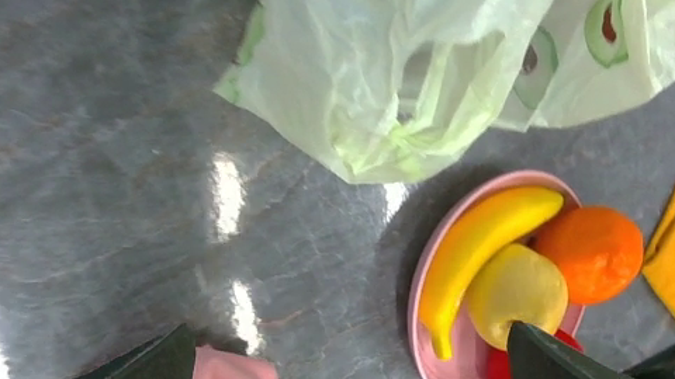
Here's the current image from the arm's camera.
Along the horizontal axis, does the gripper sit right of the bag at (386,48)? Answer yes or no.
No.

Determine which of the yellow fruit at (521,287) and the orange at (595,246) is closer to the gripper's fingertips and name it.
The yellow fruit.

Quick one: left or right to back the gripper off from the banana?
Left.

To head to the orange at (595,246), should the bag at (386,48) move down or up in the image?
Down.

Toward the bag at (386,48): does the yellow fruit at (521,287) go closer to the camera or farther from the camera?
Closer.

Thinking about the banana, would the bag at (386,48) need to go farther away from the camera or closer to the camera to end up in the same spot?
Farther.

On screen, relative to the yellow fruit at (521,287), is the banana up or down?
Up.

